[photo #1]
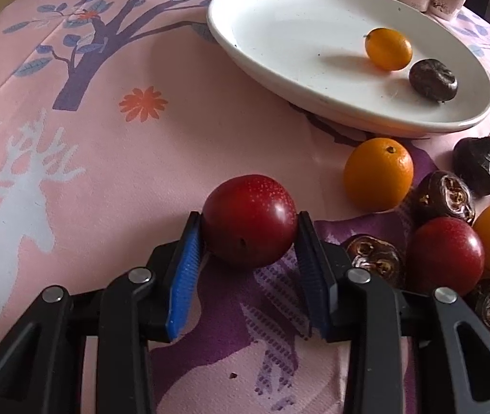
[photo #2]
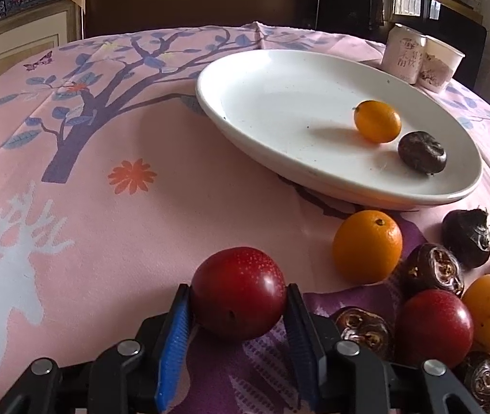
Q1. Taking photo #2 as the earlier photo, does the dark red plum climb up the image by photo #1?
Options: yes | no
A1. yes

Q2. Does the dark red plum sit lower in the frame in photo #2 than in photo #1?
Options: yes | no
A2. yes

